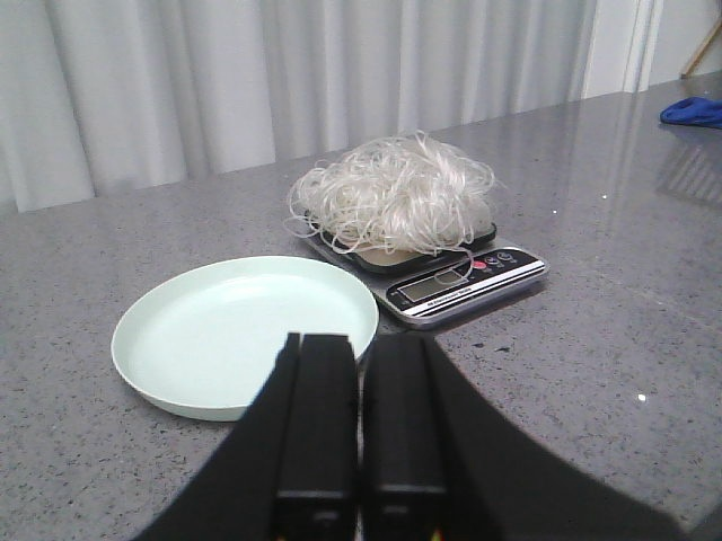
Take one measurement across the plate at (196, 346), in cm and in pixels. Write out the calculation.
True span: about 17.6 cm
Opposite edges: (131, 385), (351, 275)
Apparent span = sqrt((351 - 131)^2 + (385 - 275)^2) = 246 px
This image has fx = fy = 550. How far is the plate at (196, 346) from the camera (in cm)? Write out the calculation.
Depth = focal length * true span / apparent span = 550 * 17.6 / 246 = 39.3 cm
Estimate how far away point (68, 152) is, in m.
0.65
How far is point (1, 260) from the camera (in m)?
0.54
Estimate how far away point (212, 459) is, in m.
0.07
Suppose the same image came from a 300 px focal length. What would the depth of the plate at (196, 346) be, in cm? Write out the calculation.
Depth = focal length * true span / apparent span = 300 * 17.6 / 246 = 21.5 cm
